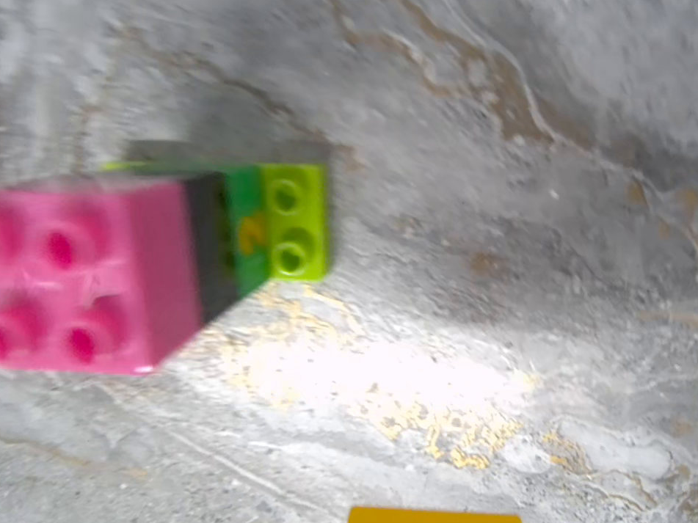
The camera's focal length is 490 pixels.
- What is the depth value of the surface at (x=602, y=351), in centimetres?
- 14.2 cm
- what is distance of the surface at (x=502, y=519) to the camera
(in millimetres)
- 83 mm
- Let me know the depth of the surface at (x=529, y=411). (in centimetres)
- 15.3 cm
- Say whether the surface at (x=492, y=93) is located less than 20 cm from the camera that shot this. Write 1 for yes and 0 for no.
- 1
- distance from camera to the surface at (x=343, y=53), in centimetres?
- 14.2 cm
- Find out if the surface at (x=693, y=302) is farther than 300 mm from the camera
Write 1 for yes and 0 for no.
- 0
